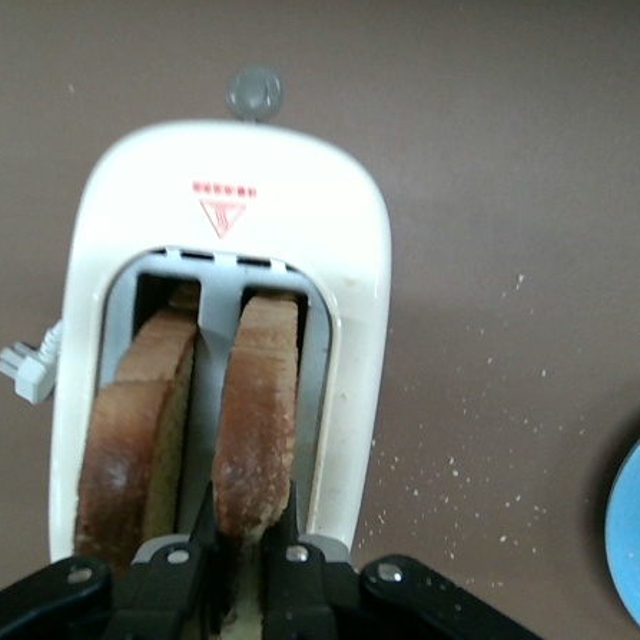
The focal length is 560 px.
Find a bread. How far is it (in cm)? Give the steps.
Position in the image: (254, 454)
Endpoints: (221, 412), (292, 421)
Span in the image = sqrt((292 - 221)^2 + (421 - 412)^2) = 72 px
Actual span: about 1.8 cm
Distance = focal length * actual span / span in the image = 560 * 1.8 / 72 = 14.0 cm
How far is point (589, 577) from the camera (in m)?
0.376
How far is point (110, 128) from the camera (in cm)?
36.7
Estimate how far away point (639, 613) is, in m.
0.354
